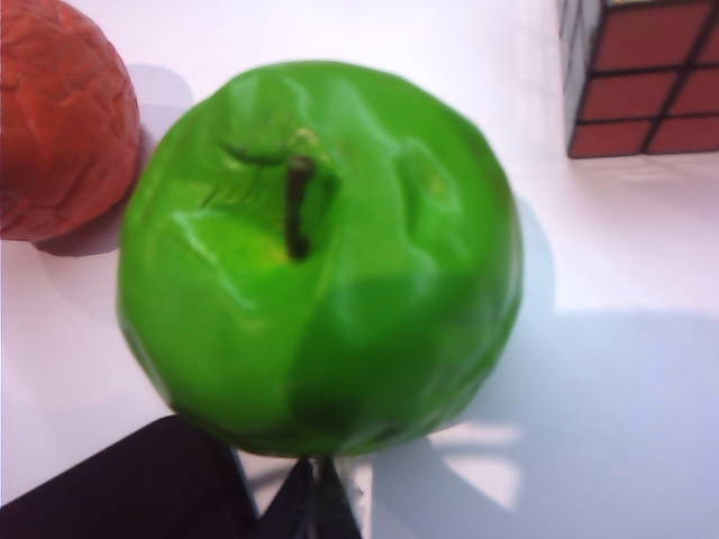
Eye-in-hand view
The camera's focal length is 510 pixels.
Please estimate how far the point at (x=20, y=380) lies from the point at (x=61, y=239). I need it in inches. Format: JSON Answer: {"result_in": 1.9}
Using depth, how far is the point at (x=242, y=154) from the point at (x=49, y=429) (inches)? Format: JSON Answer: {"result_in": 5.1}
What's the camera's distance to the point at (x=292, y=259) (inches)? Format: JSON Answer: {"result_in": 3.2}
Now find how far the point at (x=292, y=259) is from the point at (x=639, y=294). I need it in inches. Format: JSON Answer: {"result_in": 3.8}
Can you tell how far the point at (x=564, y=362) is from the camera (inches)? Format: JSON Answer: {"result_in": 5.1}
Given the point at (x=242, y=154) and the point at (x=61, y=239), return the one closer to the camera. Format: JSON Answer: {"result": "point at (x=242, y=154)"}
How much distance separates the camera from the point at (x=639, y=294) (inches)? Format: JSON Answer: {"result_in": 5.1}
